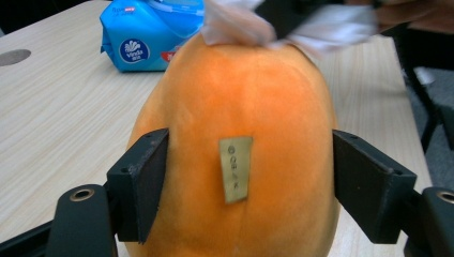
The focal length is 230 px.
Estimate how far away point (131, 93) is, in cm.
26.8
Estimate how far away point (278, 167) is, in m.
0.071
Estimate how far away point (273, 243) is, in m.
0.068
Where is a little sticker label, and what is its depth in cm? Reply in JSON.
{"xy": [237, 169], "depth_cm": 6.9}
